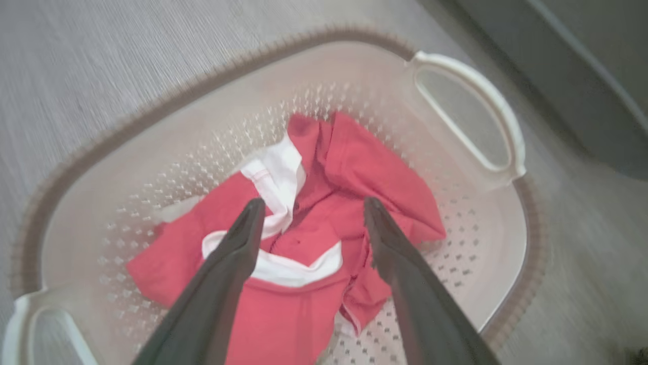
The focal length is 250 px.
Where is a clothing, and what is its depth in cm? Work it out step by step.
Pixel: (375, 172)
Opposite edges: (222, 182), (374, 317)
Size in the image = sqrt((374 - 222)^2 + (317 - 182)^2) = 203 px
Actual size: about 18.9 cm
Depth = focal length * actual size / size in the image = 250 * 18.9 / 203 = 23.3 cm
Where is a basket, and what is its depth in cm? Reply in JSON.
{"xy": [152, 116], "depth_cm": 15.7}
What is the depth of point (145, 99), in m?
0.330
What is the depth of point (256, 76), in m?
0.185
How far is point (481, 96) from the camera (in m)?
0.157
